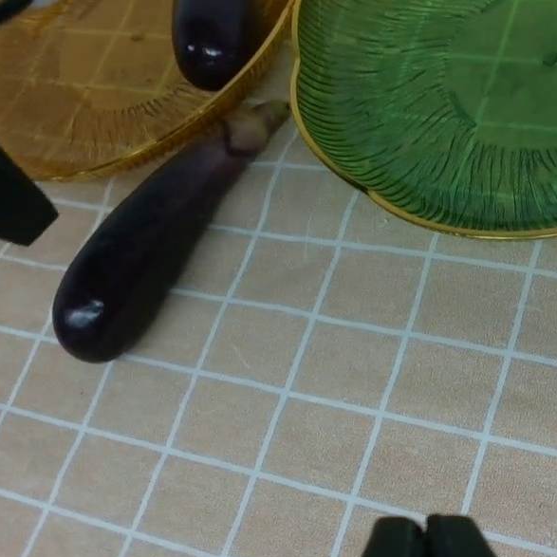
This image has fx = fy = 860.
How wide is the eggplant at 130,262, for grasping purposes? Tell me briefly.
=> Side to side, the width of the eggplant at 130,262 is about 4.0 centimetres.
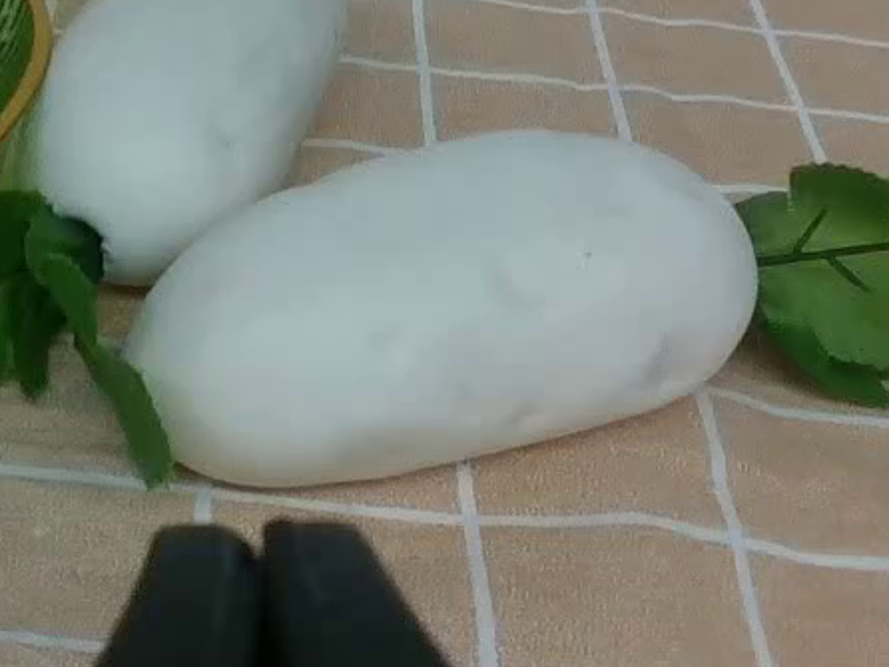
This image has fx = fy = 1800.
How wide is the radish at 467,299, for grasping purposes? Tell me briefly.
=> Side to side, the width of the radish at 467,299 is about 5.4 centimetres.
